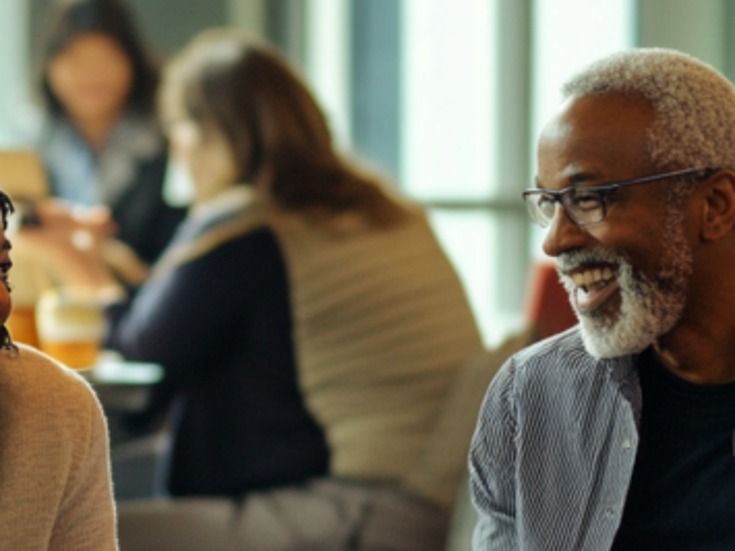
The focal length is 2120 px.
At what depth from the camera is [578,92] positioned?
2.45 m

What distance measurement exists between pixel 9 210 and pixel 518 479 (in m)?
0.70

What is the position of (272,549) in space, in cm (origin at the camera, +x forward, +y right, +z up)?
(422, -19, -55)

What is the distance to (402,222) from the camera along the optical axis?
4435 mm

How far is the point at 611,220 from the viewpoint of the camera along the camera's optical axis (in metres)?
2.40

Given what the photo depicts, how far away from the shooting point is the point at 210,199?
15.0 feet

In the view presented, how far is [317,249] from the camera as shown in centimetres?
432

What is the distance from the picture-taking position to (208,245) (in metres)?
4.30

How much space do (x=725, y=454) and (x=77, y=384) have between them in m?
0.74

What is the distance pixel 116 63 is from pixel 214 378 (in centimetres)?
176

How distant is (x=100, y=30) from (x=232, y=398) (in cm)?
181

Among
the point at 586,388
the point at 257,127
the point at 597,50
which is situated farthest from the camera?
the point at 597,50

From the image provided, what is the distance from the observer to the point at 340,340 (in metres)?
4.32

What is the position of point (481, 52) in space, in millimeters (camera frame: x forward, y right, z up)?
(8429, 445, 874)

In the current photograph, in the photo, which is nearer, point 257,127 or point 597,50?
point 257,127

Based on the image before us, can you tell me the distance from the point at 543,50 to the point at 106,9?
3.08 meters

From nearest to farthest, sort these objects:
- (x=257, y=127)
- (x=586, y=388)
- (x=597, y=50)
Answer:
(x=586, y=388)
(x=257, y=127)
(x=597, y=50)

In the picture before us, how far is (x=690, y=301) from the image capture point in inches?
95.8

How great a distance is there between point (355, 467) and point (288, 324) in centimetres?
32

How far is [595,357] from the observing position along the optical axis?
2461 millimetres

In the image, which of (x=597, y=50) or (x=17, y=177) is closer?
(x=17, y=177)

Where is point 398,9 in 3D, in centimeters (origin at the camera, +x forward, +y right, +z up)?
(840, 12, 104)
